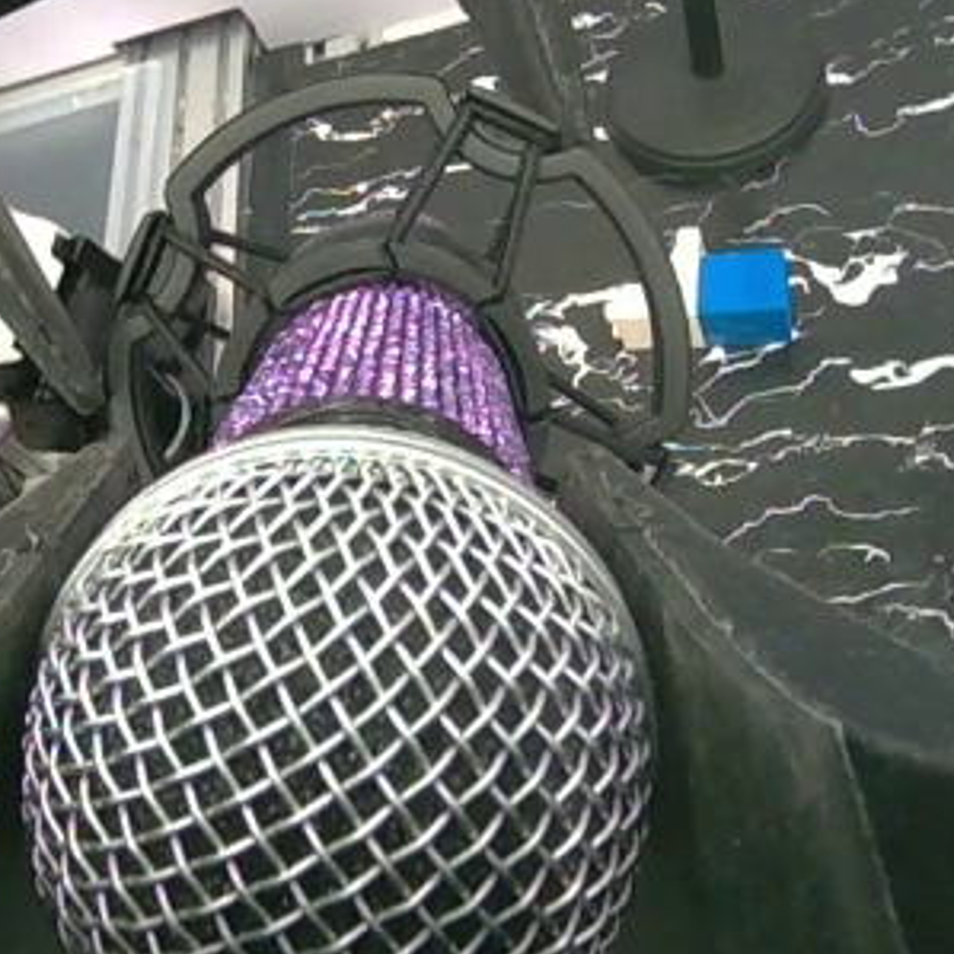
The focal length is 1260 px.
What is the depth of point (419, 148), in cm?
72.8
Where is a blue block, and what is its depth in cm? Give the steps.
Pixel: (745, 285)
Endpoints: (746, 250), (746, 346)
Size in pixels = 346 - 250 = 96 px
Real size: about 4.5 cm
Depth = focal length * real size / size in pixels = 1260 * 4.5 / 96 = 59.1 cm
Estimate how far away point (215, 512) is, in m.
0.099
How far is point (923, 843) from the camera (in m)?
0.056
